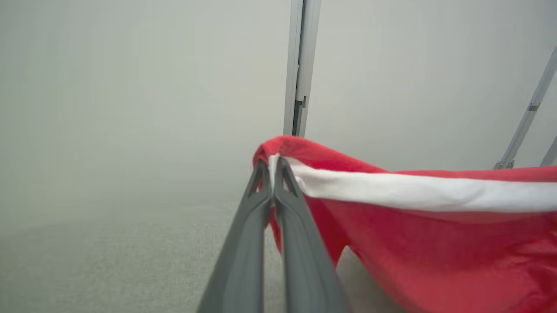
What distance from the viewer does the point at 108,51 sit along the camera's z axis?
45.5 centimetres

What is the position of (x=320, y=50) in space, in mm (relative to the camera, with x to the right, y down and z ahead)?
(116, -269, 571)

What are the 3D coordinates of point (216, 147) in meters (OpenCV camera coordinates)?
(-0.177, -0.006, 0.605)

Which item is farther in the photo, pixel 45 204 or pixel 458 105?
pixel 458 105

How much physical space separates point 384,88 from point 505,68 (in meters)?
0.518

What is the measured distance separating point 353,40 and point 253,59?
0.938 ft

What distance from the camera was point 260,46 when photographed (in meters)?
0.528

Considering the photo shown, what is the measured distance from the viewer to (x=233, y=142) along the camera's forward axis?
24.04 inches

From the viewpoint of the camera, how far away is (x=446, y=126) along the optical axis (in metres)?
0.779

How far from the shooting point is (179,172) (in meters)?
0.608

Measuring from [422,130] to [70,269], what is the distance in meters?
0.961

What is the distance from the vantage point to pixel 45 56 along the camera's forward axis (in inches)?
16.76

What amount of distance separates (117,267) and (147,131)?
383 mm

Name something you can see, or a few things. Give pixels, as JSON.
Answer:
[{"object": "white band", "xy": [413, 193]}]

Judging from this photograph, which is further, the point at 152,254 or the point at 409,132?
the point at 409,132

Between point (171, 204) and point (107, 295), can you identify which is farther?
point (171, 204)

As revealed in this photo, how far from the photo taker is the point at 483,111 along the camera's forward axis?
788mm

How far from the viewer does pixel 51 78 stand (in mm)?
444
